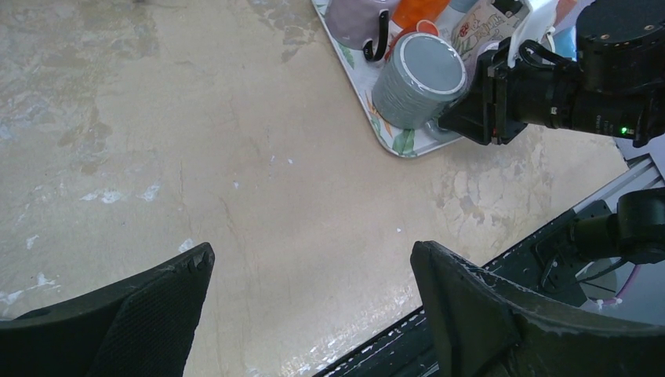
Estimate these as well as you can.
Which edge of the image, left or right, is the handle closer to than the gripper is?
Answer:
Right.
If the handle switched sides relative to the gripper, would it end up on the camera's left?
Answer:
Yes.
